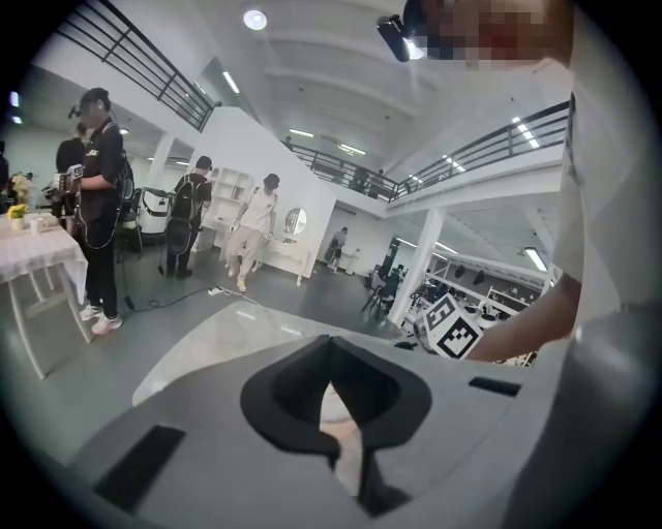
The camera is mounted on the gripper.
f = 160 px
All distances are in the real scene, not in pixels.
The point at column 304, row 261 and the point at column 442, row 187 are 3.010 m apart.
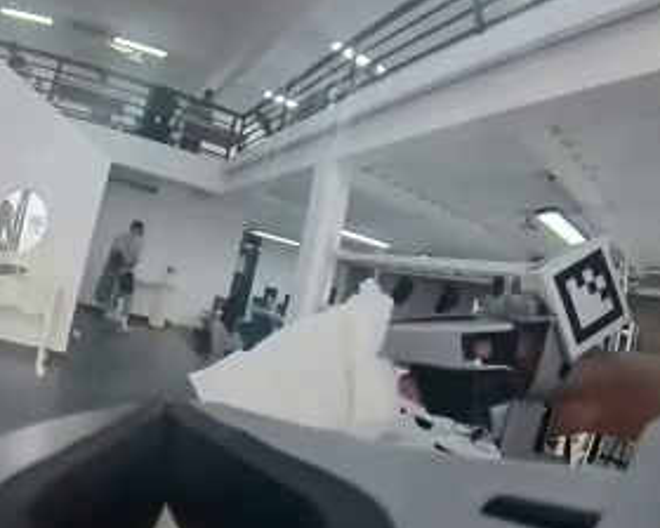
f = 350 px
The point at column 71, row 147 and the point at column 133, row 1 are 4.128 m apart.
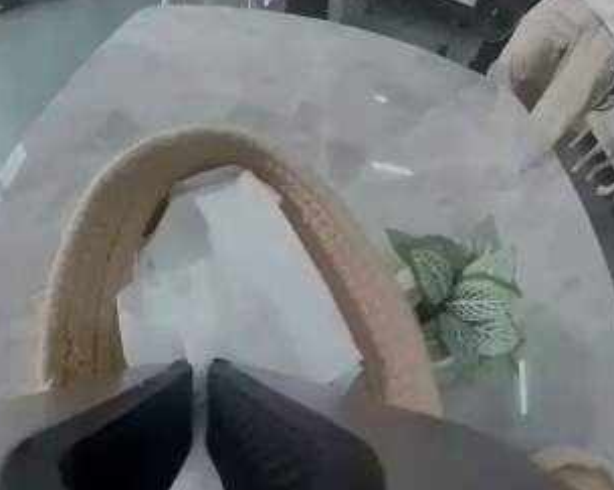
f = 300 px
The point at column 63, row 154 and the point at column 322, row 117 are 0.233 m apart.
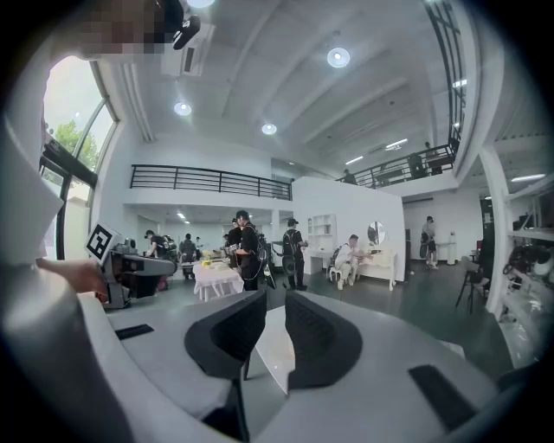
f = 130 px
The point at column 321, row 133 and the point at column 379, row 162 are 3.492 m apart.
